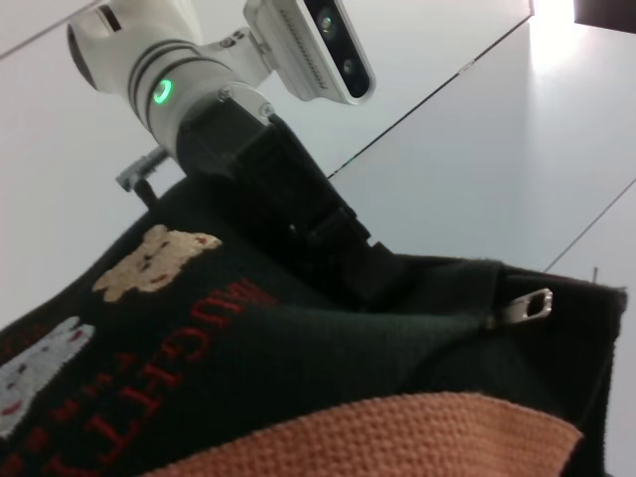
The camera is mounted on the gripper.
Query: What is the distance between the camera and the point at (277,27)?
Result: About 0.35 m.
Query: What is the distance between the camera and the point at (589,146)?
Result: About 0.85 m.
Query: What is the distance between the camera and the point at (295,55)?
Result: About 0.36 m.
